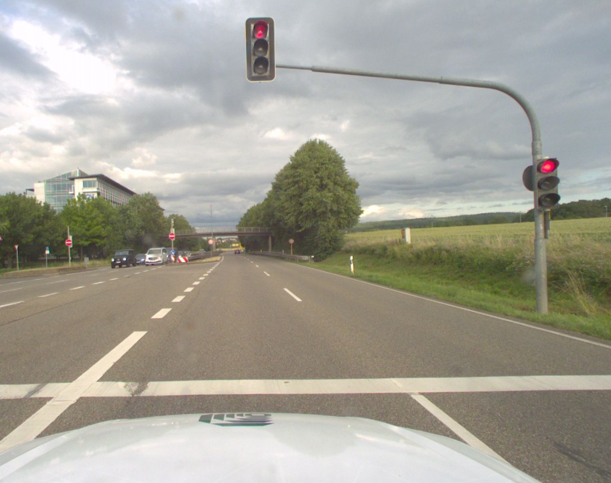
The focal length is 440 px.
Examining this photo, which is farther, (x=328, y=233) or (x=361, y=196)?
(x=361, y=196)

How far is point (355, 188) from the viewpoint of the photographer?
51.1 m

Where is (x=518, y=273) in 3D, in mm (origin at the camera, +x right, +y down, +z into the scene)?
(7350, 1124, 17320)

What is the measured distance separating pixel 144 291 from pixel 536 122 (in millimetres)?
12803

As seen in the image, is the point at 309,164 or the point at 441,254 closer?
the point at 441,254

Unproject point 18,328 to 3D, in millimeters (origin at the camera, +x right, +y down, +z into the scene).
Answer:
(-5852, 1751, 8155)

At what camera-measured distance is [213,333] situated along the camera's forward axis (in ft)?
25.3

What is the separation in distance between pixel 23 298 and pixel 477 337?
47.2ft

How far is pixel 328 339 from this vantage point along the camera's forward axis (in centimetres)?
745

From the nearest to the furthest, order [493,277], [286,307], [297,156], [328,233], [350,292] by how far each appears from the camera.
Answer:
[286,307] → [350,292] → [493,277] → [328,233] → [297,156]

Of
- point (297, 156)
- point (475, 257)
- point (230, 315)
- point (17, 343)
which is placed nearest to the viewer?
point (17, 343)

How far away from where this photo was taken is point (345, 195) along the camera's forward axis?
47.6m

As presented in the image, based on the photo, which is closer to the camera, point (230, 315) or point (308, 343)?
point (308, 343)

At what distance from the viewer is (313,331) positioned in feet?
26.6

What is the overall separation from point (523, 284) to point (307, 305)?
8570mm

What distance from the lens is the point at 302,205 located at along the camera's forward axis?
159 feet

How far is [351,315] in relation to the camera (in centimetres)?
1009

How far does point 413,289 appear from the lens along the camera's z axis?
15.8m

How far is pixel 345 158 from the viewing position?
2111 inches

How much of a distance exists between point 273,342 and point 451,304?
21.4 ft

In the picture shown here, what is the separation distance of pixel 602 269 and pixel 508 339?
7.75 m

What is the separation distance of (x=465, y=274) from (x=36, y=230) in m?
51.2

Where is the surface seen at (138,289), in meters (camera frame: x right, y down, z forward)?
(-6.56, 1.86, 16.46)
